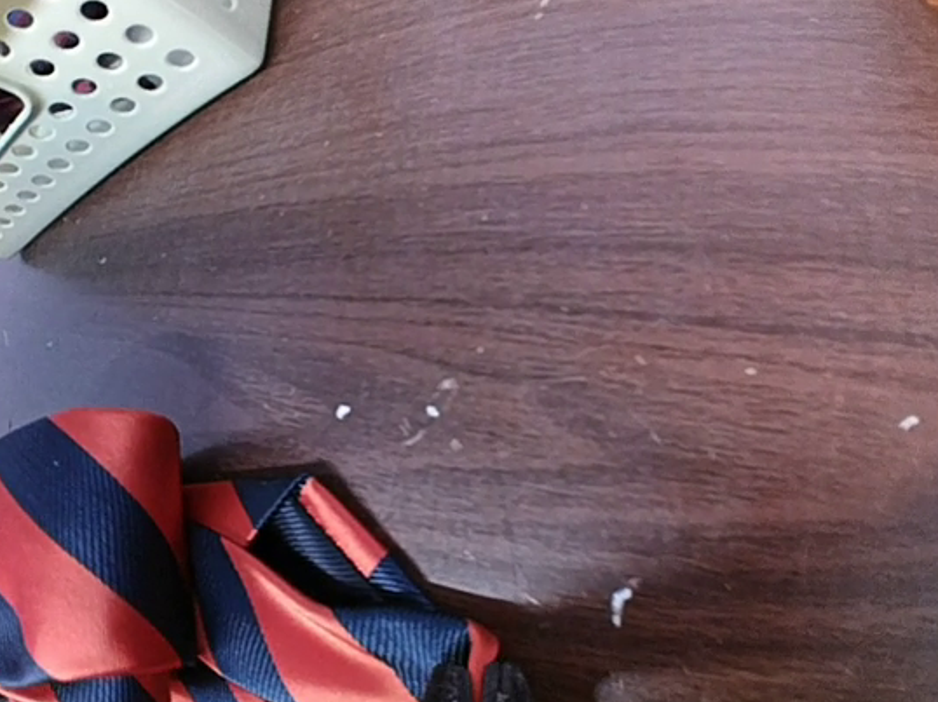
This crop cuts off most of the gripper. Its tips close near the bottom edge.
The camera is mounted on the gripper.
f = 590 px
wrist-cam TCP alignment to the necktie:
68 millimeters left, 10 millimeters up
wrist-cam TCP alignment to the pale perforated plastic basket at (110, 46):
100 millimeters left, 120 millimeters up
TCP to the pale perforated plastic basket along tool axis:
86 millimeters
